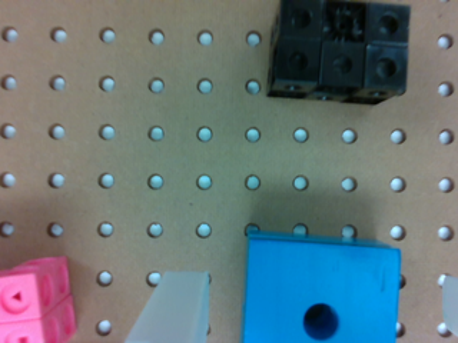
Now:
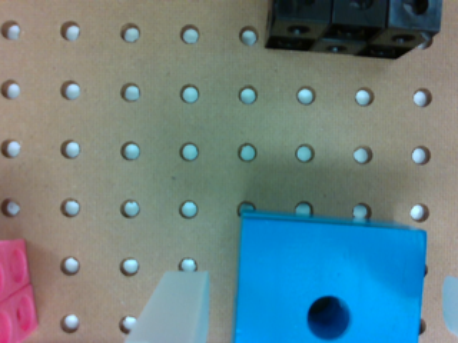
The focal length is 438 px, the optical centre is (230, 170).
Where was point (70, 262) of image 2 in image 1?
[104, 275]
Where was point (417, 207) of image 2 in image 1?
[396, 228]
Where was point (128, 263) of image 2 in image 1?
[152, 276]
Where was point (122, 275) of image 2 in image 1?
[148, 286]
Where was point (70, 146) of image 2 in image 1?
[106, 178]
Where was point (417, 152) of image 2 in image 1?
[394, 181]
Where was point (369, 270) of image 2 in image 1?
[354, 281]
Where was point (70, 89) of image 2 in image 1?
[106, 130]
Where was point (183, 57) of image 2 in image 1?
[199, 104]
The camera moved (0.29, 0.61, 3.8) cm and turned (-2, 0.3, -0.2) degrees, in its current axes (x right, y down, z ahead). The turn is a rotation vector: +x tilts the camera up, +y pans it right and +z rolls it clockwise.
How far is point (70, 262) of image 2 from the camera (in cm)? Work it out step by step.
Same point in image 1: (104, 275)
Lens distortion: small
Without the rotation = (104, 275) rotated by (2, -0.3, 0.2) degrees = (102, 259)
Shift in x = 102 - 70 = 32 px
Pixels from centre = 102 - 230 = -128 px
Depth = (focal length × move right - pixels from centre × move ahead) / shift = (438 × 0.29 - (-128) × 3.8) / 32 = (127.02 - (-486.4)) / 32 = 613.42 / 32 = 19.2 cm
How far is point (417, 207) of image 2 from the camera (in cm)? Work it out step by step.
Same point in image 1: (396, 228)
Lens distortion: small
Without the rotation = (396, 228) rotated by (2, -0.3, 0.2) degrees = (393, 213)
Shift in x = 393 - 417 = -24 px
Pixels from centre = 393 - 230 = 163 px
Depth = (focal length × move right - pixels from centre × move ahead) / shift = (438 × 0.29 - 163 × 3.8) / (-24) = (127.02 - 619.4) / (-24) = -492.38 / (-24) = 20.5 cm
